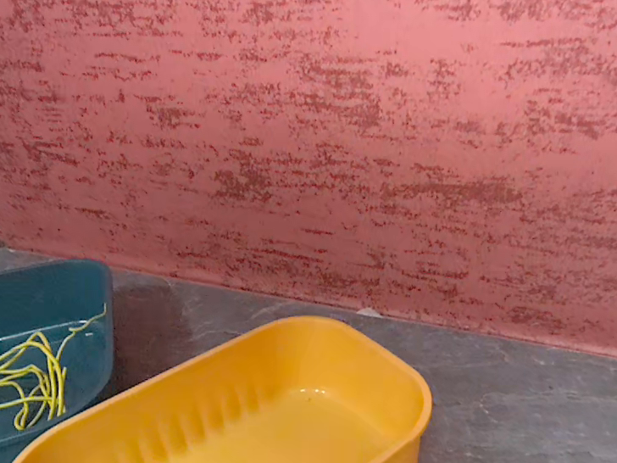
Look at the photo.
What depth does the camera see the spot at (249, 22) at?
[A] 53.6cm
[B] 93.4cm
A

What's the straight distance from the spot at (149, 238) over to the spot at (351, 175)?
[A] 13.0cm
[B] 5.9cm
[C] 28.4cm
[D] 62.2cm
C

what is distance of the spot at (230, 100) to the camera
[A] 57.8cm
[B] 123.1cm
A

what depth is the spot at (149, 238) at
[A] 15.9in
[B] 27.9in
B

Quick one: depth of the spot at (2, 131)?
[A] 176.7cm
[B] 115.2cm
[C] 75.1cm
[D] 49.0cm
C

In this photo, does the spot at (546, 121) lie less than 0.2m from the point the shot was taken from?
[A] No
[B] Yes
A

